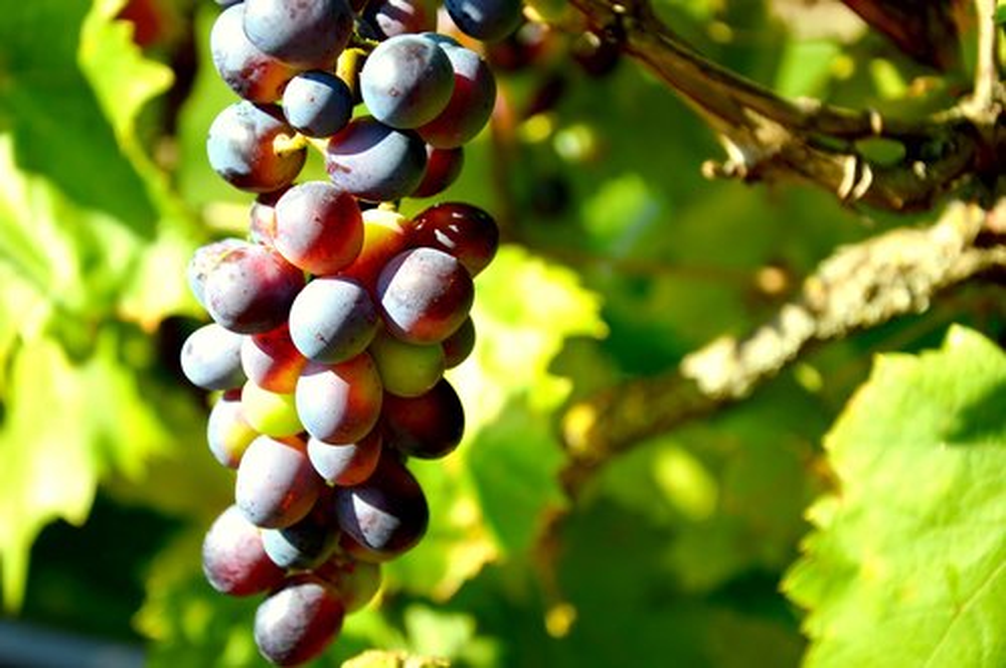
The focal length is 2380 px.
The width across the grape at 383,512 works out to 0.017m.
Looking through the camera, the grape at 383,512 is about 0.417m away.
